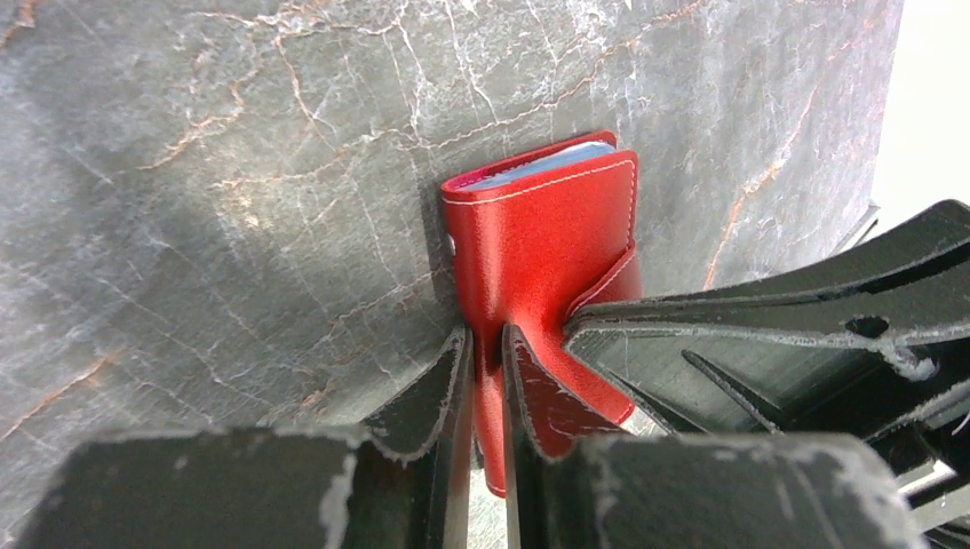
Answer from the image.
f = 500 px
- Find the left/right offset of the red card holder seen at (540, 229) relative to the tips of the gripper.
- 1.6 centimetres right
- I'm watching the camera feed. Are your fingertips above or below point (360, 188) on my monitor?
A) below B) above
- A
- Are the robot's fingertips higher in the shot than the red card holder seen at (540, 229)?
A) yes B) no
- B
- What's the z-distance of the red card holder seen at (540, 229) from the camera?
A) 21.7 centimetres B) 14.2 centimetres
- B
